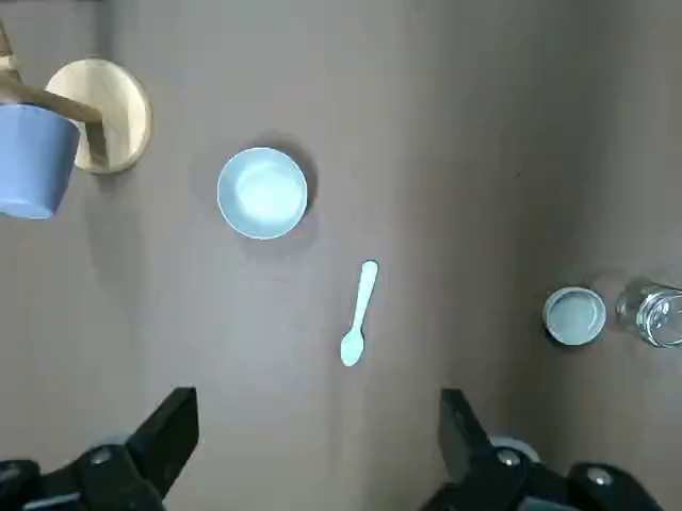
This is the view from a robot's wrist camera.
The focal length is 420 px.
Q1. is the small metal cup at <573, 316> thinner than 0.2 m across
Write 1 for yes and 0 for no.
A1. 1

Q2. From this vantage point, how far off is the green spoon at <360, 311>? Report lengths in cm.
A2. I'd estimate 60.9 cm.

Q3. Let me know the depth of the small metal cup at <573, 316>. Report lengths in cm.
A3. Maybe 59.7 cm.

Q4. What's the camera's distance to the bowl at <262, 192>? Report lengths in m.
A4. Its depth is about 0.580 m.

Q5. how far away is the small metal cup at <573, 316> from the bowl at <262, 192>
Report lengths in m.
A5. Roughly 0.483 m in a straight line.

